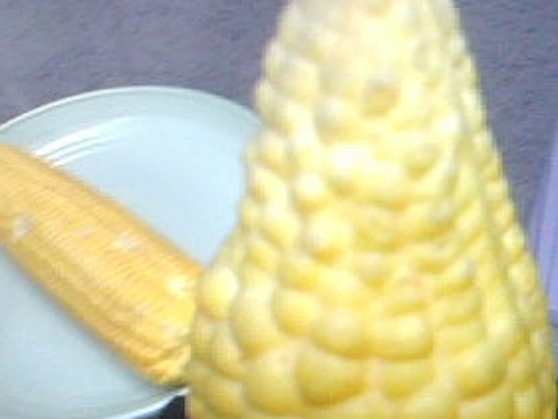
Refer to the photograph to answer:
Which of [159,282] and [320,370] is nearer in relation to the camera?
[320,370]

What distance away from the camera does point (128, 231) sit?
1.451ft

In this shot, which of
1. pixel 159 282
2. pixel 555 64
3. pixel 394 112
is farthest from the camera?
pixel 555 64

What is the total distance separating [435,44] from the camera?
8.8 centimetres

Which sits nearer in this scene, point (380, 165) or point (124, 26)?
point (380, 165)

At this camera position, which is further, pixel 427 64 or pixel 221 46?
pixel 221 46

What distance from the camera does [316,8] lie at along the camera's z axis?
0.09m

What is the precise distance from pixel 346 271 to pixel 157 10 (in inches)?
20.56

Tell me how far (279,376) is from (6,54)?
527 mm

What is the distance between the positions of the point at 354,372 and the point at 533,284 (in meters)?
0.02

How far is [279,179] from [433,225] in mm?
15

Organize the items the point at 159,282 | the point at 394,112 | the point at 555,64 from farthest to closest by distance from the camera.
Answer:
the point at 555,64, the point at 159,282, the point at 394,112

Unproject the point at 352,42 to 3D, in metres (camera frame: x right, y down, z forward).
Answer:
(0.007, -0.015, 0.088)

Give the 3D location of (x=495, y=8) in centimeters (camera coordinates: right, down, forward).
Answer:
(12.4, -11.6, 55.5)

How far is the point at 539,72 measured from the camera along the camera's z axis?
519 millimetres

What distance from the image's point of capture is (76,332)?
440 mm

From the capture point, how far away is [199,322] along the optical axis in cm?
9.9

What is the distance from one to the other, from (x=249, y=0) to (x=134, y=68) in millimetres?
81

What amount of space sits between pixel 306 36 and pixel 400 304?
0.086ft

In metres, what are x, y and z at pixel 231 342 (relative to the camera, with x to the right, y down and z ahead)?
(-0.005, 0.013, 0.094)

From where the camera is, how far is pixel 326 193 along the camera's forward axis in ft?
0.29

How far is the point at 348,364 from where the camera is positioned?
0.293ft

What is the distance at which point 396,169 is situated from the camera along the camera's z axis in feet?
0.29
